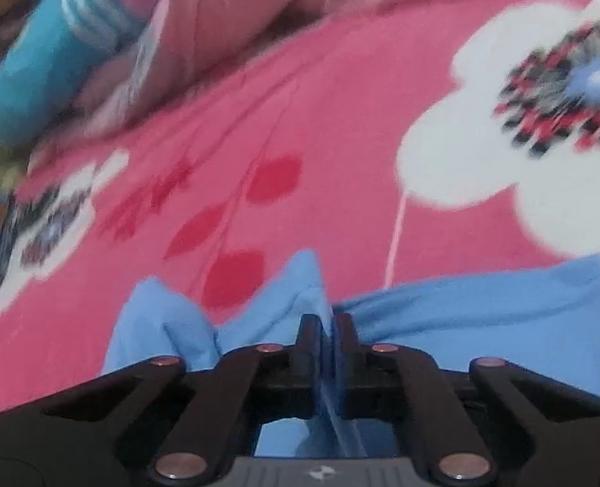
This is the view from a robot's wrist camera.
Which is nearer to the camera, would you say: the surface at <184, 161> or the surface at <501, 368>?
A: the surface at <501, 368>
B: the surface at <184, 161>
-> A: the surface at <501, 368>
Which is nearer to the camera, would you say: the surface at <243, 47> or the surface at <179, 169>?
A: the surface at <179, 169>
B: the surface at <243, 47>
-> A: the surface at <179, 169>
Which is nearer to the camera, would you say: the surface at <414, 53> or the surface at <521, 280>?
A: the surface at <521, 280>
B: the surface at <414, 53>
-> A: the surface at <521, 280>
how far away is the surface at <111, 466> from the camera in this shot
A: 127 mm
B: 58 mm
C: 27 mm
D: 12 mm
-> B: 58 mm
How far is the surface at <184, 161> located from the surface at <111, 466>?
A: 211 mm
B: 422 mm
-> B: 422 mm
